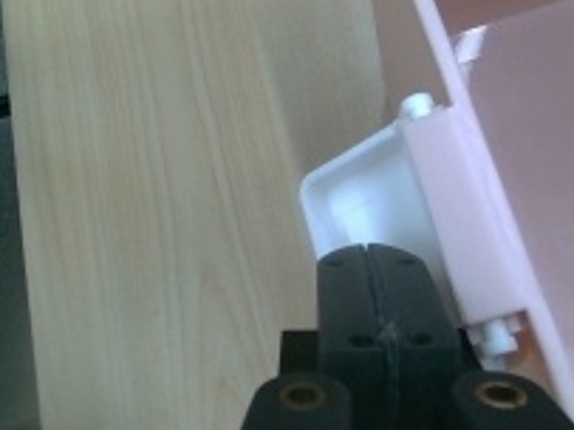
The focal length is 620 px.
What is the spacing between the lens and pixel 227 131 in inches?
9.71

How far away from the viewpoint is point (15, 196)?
1.122 ft

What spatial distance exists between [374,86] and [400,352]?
0.175 metres

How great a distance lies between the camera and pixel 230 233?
9.20 inches

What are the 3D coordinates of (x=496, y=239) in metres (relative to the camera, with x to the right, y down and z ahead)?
(0.030, 0.004, 0.088)

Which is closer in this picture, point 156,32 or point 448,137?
point 448,137

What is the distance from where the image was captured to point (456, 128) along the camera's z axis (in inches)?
3.64

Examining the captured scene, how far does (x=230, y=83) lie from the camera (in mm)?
253

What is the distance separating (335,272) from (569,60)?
0.545 ft

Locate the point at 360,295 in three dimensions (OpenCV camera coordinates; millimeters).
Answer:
(11, 12, 92)

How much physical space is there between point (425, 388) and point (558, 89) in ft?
0.581

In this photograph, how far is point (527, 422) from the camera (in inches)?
2.50

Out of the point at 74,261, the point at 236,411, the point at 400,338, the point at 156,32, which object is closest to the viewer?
the point at 400,338

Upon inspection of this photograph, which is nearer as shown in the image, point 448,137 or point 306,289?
point 448,137

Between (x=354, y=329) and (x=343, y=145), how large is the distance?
0.157m

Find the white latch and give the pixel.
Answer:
[371, 199]

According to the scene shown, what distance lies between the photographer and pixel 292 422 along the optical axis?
66 millimetres

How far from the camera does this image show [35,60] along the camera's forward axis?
0.277m
